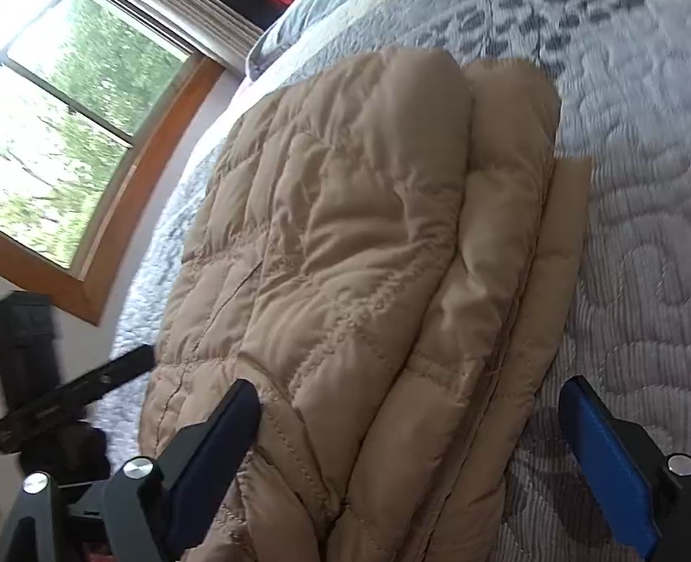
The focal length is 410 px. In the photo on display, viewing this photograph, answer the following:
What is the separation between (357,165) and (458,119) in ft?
0.126

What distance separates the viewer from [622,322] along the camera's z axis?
123 millimetres

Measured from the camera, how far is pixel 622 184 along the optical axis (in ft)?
0.463

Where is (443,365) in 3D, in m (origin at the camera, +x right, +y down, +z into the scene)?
(0.027, 0.023, 0.110)

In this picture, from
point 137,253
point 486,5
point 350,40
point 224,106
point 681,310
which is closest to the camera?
point 681,310

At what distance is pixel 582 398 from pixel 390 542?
0.068 meters

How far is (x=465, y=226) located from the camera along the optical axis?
0.399 feet

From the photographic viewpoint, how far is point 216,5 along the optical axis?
175.3cm

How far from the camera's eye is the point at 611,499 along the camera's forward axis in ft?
0.221

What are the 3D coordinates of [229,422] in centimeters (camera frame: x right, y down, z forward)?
(-3.2, 3.8, 10.3)

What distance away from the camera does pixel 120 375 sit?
31.4cm

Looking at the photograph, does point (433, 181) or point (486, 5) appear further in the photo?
point (486, 5)

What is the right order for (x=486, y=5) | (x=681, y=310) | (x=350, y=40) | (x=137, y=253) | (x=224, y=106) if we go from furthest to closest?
(x=224, y=106)
(x=137, y=253)
(x=350, y=40)
(x=486, y=5)
(x=681, y=310)

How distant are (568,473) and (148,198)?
1878mm

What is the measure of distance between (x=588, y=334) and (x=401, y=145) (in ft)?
0.318

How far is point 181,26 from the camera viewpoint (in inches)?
67.21

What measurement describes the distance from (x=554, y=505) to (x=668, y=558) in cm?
7.8

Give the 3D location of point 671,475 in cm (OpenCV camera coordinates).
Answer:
(6.3, 4.0, 5.6)

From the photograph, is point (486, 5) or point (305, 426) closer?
point (305, 426)

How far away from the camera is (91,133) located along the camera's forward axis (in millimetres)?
1564

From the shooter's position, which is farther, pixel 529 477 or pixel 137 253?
pixel 137 253

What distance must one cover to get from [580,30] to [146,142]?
6.336 ft

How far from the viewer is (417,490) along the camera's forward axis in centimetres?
10.4
